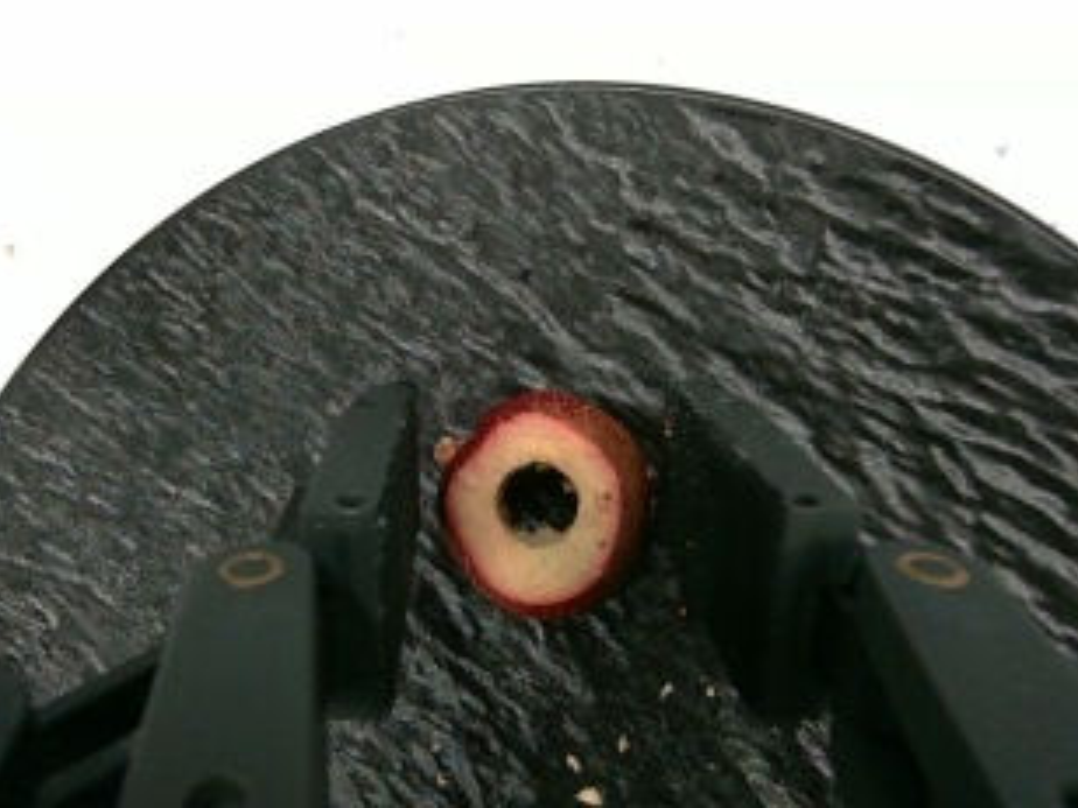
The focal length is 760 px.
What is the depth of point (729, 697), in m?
0.110
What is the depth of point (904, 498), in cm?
10.6
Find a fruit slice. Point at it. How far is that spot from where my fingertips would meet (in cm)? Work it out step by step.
Where the fingertips would meet: pixel (535, 432), depth: about 11.2 cm
Fruit slice: pixel (544, 484), depth: about 10.2 cm
Ahead = object depth - fingertip depth = 10.2 - 11.2 = -1.0 cm
Right of the fingertips: about 0.0 cm
Down from the fingertips: about 0.6 cm
Total distance = sqrt(ahead^2 + right^2 + down^2) = sqrt((-1.0)^2 + 0.0^2 + 0.6^2) = 1.2 cm
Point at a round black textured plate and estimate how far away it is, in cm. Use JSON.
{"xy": [596, 239], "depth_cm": 11.7}
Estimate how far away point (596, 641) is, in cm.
11.5
